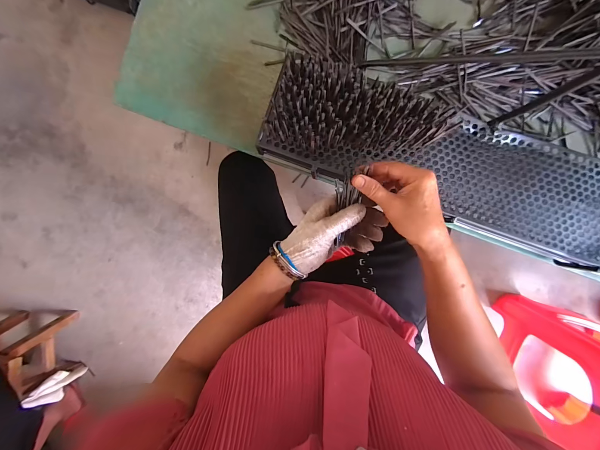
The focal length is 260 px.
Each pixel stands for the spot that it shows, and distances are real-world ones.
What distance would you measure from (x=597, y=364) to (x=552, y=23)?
854mm

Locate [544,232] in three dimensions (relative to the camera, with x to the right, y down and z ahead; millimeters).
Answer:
(353, 11, 378)

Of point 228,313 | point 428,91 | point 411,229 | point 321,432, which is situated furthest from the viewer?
point 428,91

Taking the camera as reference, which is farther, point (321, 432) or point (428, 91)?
point (428, 91)

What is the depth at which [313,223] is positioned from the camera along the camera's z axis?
33.3 cm

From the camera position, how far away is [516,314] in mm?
991

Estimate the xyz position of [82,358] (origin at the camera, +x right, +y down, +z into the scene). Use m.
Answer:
(-0.984, 0.606, 1.186)

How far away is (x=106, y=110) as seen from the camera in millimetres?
1054

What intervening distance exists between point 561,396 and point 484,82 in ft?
4.539

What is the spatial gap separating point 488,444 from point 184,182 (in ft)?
3.866

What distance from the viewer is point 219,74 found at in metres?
0.464

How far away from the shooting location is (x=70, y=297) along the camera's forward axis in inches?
48.58

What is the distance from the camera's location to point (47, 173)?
45.73 inches

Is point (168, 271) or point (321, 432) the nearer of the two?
point (321, 432)

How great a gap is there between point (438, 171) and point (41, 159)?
1.538m

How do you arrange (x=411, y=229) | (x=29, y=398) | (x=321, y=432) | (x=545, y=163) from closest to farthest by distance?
(x=321, y=432), (x=411, y=229), (x=545, y=163), (x=29, y=398)

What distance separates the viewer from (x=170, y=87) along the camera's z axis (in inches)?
18.24

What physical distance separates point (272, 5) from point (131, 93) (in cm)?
28.7

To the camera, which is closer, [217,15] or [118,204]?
[217,15]

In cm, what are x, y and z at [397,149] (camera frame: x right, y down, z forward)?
(13.9, -10.8, 37.5)

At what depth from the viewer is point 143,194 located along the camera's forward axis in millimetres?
1137

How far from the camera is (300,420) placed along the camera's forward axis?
22.9cm

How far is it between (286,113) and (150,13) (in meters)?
0.352
